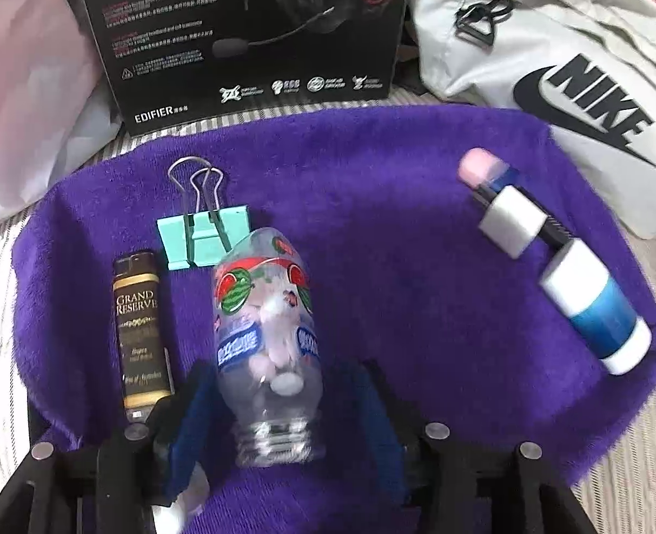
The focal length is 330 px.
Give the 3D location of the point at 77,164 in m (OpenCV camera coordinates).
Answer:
(-0.172, -0.076, 0.176)

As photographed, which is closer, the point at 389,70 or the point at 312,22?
the point at 312,22

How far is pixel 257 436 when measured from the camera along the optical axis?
9.1cm

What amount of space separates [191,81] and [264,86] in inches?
2.07

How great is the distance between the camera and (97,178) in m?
0.14

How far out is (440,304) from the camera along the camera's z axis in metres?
0.15

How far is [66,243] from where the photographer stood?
0.13 meters

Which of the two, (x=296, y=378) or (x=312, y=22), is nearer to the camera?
(x=296, y=378)

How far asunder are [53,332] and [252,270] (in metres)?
0.09

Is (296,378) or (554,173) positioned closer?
(296,378)

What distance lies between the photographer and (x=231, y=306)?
10.7 centimetres

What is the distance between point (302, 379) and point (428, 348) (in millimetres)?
70

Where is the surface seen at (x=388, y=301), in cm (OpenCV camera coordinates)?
(2.8, 1.6, 15.2)

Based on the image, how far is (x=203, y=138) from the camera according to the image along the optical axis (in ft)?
0.51

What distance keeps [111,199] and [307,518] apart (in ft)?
0.58

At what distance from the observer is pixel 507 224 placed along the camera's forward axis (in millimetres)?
161

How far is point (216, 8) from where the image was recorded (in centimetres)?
15.0

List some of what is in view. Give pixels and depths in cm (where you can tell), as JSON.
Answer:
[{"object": "green clip", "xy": [205, 240], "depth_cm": 14.4}, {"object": "purple towel", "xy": [377, 242], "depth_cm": 16.8}, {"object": "clear plastic bottle", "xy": [267, 339]}, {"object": "lighter", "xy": [140, 333], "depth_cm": 12.2}]
